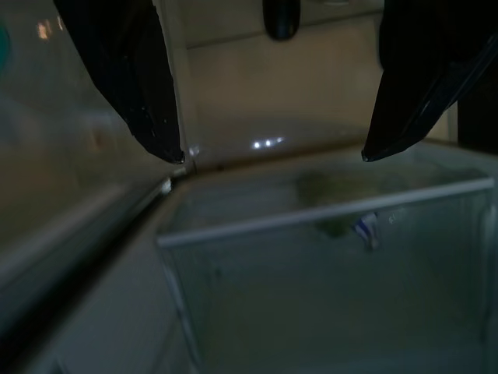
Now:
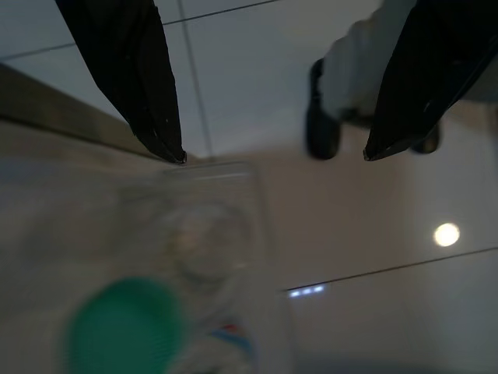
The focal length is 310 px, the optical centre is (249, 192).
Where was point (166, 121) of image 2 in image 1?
on the gripper
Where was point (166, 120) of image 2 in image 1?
on the gripper
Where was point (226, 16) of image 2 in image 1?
out of view
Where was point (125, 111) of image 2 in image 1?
on the gripper
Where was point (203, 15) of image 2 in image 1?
out of view
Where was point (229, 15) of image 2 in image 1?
out of view
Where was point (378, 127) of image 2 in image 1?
on the gripper
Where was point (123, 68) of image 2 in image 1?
on the gripper
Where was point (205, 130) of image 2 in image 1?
out of view
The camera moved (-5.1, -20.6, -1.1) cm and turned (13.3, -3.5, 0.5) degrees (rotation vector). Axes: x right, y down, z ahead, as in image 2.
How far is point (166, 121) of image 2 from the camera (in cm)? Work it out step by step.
Match in image 1: it moves with the camera, so can't triangulate
Depth ≈ 9.1 cm
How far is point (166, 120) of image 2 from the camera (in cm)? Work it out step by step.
Match in image 1: it moves with the camera, so can't triangulate
Depth ≈ 9.1 cm
